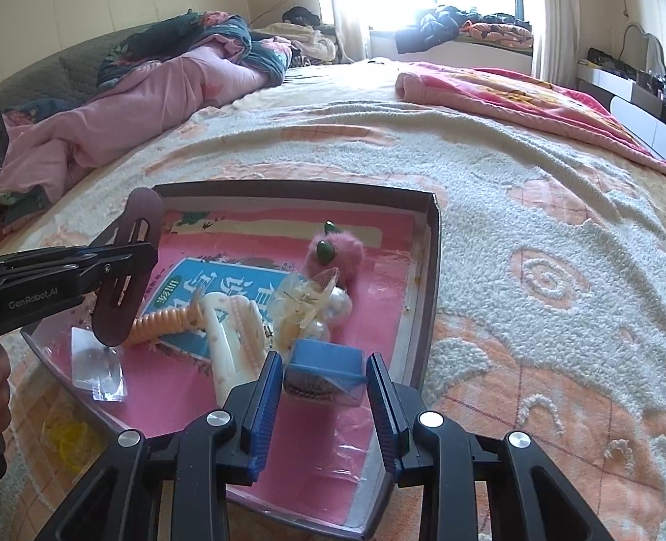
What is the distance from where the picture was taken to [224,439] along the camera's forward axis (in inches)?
2.69

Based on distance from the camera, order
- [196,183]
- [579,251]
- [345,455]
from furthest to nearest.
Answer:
[196,183]
[579,251]
[345,455]

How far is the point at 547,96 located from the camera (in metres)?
0.700

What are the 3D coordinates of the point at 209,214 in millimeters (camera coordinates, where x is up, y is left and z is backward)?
(60, 128, -294)

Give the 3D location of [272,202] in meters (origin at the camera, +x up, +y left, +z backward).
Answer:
(0.062, 0.054, -0.267)

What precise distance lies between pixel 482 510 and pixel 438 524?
9.3cm

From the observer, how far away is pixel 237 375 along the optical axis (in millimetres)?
134

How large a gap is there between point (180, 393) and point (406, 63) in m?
1.605

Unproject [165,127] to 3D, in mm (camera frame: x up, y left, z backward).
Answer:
(412, 467, -691)

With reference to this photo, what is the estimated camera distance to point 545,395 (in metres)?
0.127

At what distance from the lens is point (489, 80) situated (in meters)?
0.773

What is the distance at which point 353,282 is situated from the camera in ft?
0.649

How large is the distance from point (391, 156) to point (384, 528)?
14.82 inches

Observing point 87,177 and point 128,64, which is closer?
point 87,177

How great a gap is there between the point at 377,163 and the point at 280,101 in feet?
1.726

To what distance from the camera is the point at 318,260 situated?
7.31 inches

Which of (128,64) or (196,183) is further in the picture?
(128,64)

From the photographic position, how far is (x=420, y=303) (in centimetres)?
17.8

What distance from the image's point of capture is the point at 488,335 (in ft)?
0.534

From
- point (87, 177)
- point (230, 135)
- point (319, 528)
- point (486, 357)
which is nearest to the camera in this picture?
point (319, 528)

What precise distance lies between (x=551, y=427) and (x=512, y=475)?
0.103m

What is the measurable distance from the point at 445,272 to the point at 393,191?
7.5cm

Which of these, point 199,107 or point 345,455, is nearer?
point 345,455
